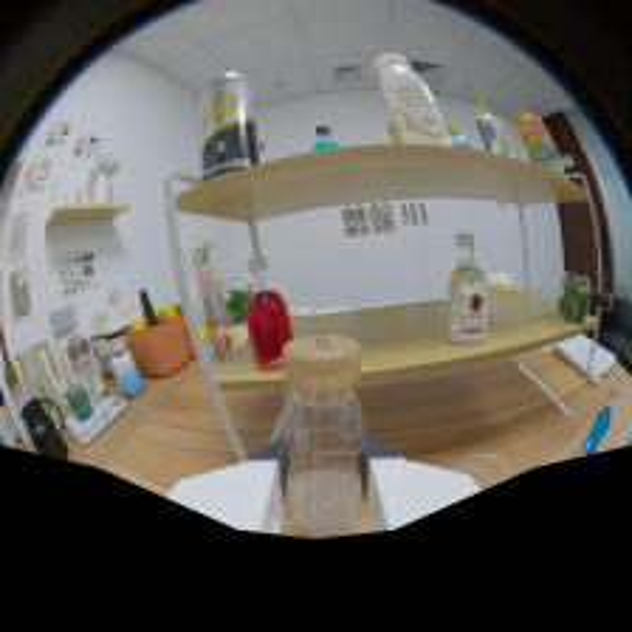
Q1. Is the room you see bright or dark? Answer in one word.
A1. Bright

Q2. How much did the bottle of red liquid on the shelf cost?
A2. I can't tell from the photo how much that bottle cost.

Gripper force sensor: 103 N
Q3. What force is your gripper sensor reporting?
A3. My gripper force sensor is reporting 103 N.

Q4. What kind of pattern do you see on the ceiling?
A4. The ceiling has a grid pattern of square panels.

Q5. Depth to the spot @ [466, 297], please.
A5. 0.178 metres

